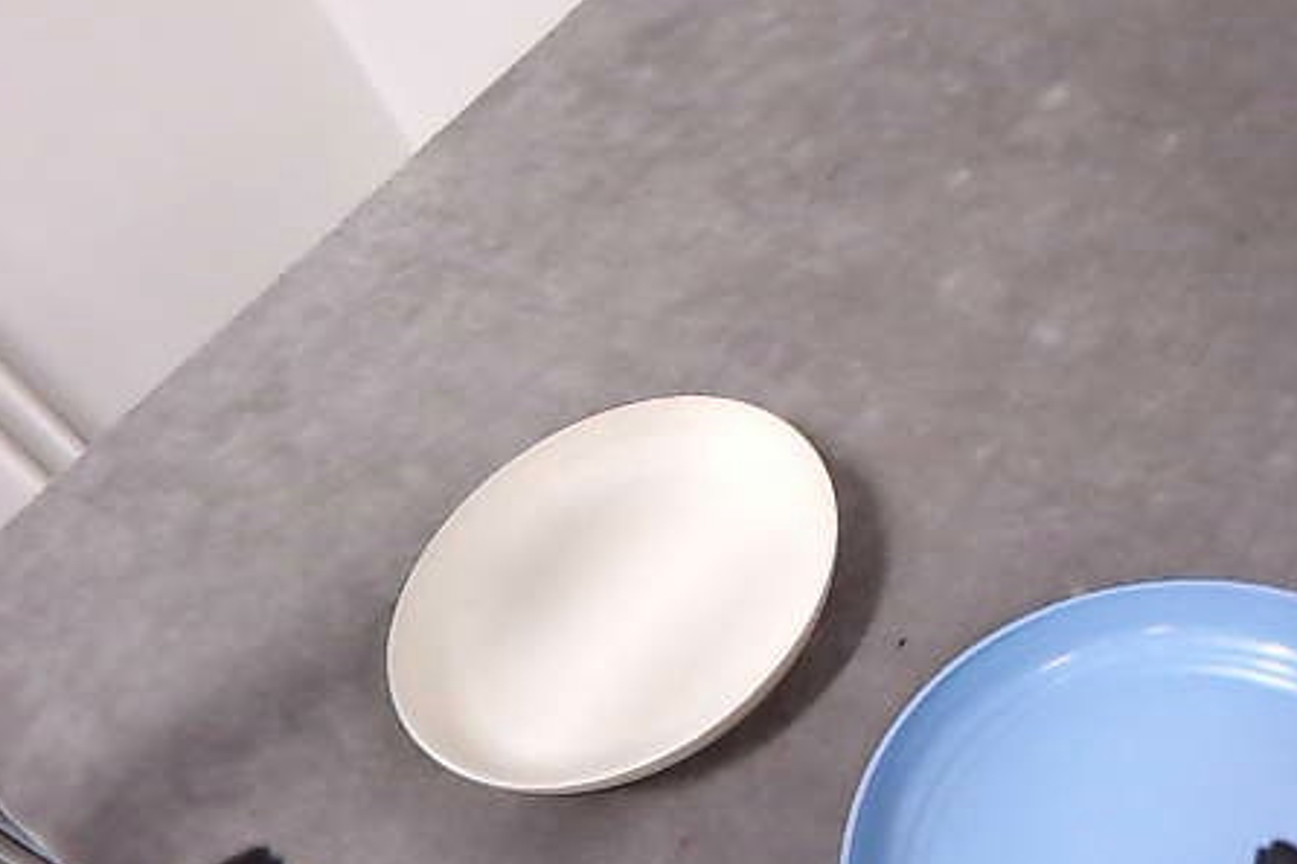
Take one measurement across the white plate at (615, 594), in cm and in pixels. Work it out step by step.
Actual size ~ 19.5 cm
Opposite edges: (448, 766), (789, 424)
Apparent size = sqrt((789 - 448)**2 + (766 - 424)**2) = 483 px
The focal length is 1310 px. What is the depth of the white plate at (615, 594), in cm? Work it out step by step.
Depth = focal length * actual size / apparent size = 1310 * 19.5 / 483 = 52.9 cm
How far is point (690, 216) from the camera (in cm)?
72.2
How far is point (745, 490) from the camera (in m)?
0.556
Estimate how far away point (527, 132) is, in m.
0.850
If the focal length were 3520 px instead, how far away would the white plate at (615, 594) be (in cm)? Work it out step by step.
Depth = focal length * actual size / apparent size = 3520 * 19.5 / 483 = 142.1 cm
